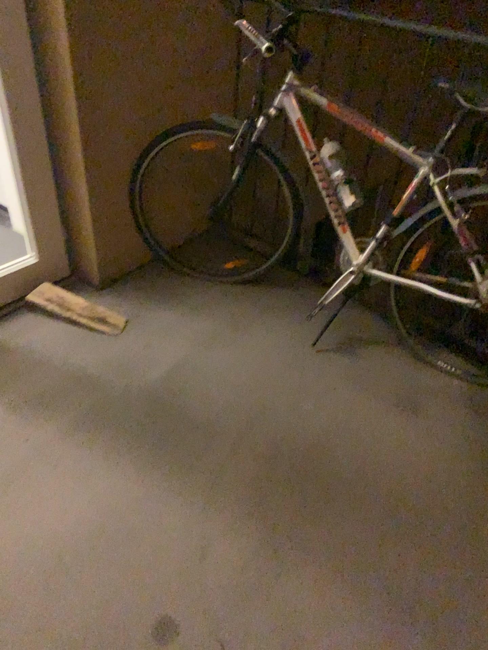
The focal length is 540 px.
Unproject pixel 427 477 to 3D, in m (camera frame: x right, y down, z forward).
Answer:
(0.54, 0.47, 1.58)

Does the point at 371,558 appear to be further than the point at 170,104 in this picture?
No

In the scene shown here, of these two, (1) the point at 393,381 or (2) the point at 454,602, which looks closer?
(2) the point at 454,602

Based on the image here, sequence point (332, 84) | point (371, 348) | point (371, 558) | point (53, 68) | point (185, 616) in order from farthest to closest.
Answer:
point (332, 84) > point (371, 348) > point (53, 68) > point (371, 558) > point (185, 616)

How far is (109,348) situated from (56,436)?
16.4 inches

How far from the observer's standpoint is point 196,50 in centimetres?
213

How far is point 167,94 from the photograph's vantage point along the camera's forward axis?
2.10 metres

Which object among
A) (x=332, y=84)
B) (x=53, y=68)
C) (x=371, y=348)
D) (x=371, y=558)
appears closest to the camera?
(x=371, y=558)

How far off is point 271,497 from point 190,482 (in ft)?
0.76

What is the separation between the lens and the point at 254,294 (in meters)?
2.26

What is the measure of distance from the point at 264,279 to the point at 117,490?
46.6 inches

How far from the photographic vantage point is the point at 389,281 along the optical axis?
1.86 meters

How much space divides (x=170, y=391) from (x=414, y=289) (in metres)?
0.90

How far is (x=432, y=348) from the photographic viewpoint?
6.52 ft

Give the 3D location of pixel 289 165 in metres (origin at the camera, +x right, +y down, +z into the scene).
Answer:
(0.18, -0.59, 2.08)

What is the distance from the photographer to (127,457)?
1.57 meters

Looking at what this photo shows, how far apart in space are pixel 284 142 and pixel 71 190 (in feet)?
2.69

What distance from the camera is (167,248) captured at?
2455 millimetres

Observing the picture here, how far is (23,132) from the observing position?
6.19 feet

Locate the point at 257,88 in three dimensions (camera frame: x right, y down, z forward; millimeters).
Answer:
(61, -1026, 2420)

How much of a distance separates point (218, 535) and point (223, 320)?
90 centimetres

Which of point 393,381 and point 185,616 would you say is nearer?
point 185,616

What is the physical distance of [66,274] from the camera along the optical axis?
7.26 feet
